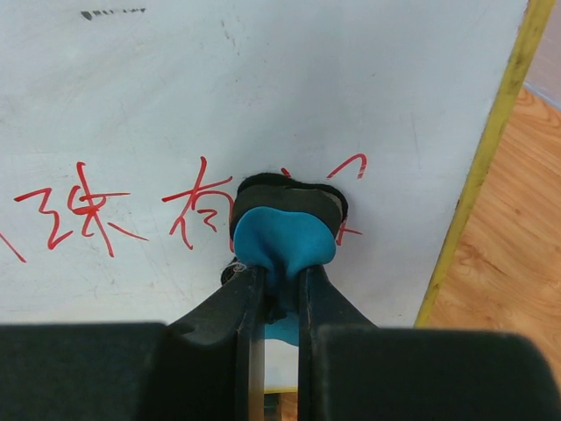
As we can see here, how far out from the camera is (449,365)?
33 millimetres

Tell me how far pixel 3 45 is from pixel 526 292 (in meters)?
0.336

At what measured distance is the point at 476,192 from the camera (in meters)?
0.126

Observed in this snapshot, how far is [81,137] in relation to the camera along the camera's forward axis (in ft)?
0.357

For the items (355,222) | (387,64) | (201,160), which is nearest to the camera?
(387,64)

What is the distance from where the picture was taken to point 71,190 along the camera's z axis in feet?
0.407

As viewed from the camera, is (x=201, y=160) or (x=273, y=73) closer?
(x=273, y=73)

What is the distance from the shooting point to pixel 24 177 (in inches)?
4.72

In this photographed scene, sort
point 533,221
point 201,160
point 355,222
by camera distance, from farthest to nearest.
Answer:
1. point 533,221
2. point 355,222
3. point 201,160

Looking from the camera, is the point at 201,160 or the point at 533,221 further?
the point at 533,221

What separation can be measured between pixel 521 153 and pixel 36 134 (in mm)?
329

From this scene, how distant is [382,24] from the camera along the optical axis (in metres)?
0.086

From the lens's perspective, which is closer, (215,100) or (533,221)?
(215,100)

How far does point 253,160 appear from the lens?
115 millimetres

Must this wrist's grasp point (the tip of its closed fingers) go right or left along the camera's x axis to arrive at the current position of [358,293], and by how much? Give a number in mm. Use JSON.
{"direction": "right", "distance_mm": 33}

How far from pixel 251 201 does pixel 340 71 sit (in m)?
0.047

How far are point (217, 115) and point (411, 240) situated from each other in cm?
8.6

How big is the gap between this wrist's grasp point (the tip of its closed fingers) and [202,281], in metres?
0.039

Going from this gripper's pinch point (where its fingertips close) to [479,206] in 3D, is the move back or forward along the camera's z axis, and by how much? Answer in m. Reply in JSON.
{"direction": "forward", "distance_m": 0.145}

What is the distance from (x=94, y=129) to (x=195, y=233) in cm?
4.9

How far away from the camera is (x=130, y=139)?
0.109 meters

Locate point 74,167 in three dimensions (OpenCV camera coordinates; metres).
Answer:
(-0.062, -0.013, 0.117)

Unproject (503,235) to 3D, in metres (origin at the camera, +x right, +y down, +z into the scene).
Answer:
(0.178, 0.020, 0.289)

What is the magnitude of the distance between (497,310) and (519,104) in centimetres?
17.1

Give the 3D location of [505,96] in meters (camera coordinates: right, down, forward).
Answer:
(0.062, -0.032, 0.100)

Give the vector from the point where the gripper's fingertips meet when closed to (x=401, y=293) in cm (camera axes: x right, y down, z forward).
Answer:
(5.2, 1.9, 1.9)

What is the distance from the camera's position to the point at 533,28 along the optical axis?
0.287 ft
